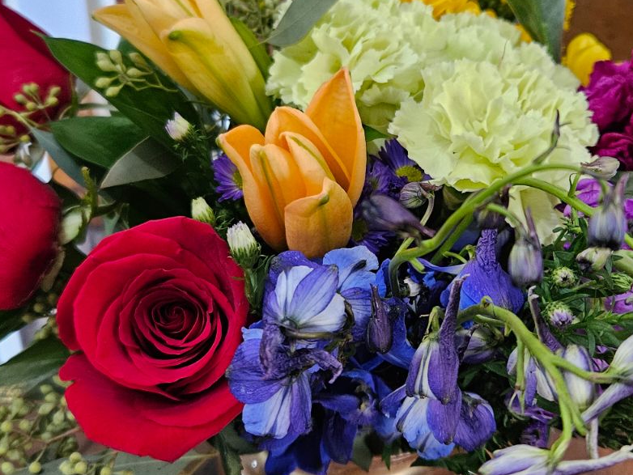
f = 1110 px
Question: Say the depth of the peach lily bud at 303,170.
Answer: 0.418 meters

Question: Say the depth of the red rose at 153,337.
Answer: 0.434 meters

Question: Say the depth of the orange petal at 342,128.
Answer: 0.437 meters

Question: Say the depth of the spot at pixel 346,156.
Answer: 0.440 meters

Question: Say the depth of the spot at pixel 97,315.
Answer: 0.428 meters

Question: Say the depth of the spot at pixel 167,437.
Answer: 0.421 meters

